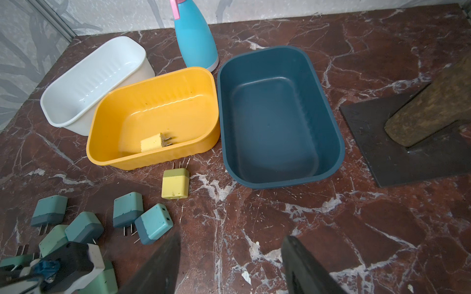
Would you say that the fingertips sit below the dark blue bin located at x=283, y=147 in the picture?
yes

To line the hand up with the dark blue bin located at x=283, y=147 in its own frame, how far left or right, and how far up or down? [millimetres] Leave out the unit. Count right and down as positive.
94, 43

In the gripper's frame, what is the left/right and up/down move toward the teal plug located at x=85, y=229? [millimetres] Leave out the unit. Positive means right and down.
-241, 147

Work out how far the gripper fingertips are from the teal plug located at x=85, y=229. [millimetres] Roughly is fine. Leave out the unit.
308

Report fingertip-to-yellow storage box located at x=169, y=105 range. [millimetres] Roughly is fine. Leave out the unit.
351

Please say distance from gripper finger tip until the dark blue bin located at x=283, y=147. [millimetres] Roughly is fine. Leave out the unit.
227

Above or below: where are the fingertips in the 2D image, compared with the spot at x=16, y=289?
above

